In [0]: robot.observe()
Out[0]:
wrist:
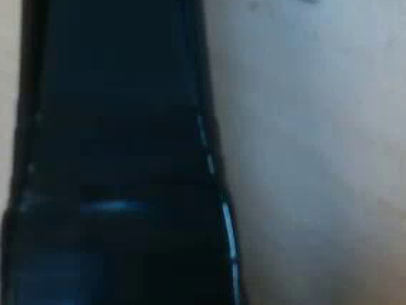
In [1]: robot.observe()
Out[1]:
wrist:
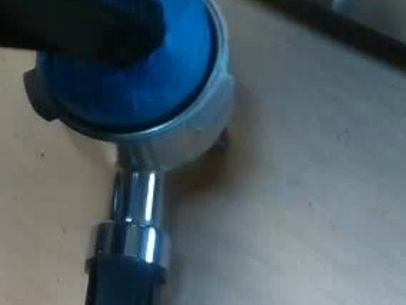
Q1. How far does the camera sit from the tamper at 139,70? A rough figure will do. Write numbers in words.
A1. twenty-four centimetres

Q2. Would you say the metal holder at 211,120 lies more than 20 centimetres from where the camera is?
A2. yes

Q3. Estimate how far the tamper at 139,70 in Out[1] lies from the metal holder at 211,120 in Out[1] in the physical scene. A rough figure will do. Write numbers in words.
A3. three centimetres

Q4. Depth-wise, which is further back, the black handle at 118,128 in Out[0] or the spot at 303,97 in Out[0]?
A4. the spot at 303,97 in Out[0]

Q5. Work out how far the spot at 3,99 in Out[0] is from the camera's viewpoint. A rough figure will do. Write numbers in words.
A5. fifteen centimetres

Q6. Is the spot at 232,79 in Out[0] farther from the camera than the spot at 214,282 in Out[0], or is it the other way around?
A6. the spot at 232,79 in Out[0]

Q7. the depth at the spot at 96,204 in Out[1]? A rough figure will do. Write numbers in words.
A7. thirty-one centimetres

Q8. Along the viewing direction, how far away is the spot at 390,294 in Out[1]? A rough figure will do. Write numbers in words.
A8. twenty-eight centimetres

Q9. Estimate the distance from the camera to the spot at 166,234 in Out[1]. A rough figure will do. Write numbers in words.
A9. twenty-seven centimetres

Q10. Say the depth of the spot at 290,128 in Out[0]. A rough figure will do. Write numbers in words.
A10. fifteen centimetres

